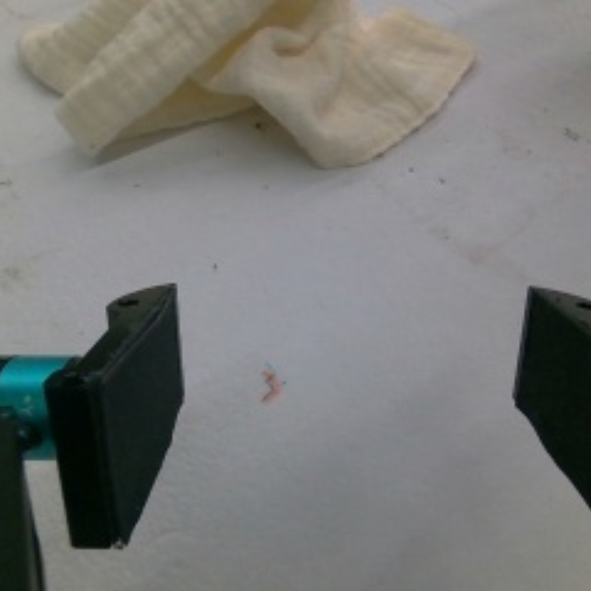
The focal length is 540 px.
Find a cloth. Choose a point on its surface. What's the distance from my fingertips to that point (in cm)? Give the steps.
Where the fingertips would meet: pixel (343, 331), depth ≈ 11.4 cm
Cloth: pixel (153, 65), depth ≈ 22.3 cm
Forward = object depth - fingertip depth = 22.3 - 11.4 = 10.9 cm
Right of the fingertips ≈ -7.0 cm
Down from the fingertips ≈ -10.4 cm
Total distance = sqrt(forward^2 + right^2 + down^2) = sqrt(10.9^2 + (-7.0)^2 + (-10.4)^2) = 16.6 cm
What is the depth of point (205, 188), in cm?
23.0
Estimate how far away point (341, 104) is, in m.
0.254
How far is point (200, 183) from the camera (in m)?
0.231
